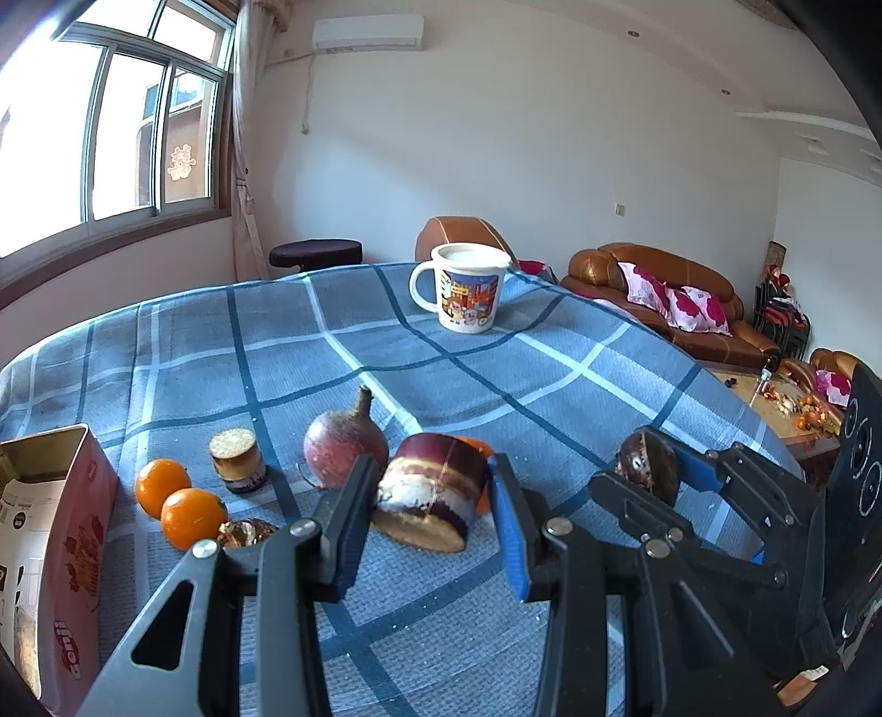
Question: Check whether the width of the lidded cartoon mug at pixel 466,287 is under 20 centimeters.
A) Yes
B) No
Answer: A

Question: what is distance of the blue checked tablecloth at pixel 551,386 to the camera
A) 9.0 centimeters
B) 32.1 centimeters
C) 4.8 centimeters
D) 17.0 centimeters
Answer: B

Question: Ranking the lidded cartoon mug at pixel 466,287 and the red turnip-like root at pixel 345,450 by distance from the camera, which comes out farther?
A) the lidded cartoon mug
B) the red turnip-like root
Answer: A

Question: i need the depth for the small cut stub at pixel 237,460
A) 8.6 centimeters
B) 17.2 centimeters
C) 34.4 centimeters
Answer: B

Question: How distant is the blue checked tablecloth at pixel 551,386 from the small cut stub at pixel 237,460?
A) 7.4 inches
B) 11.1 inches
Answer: B

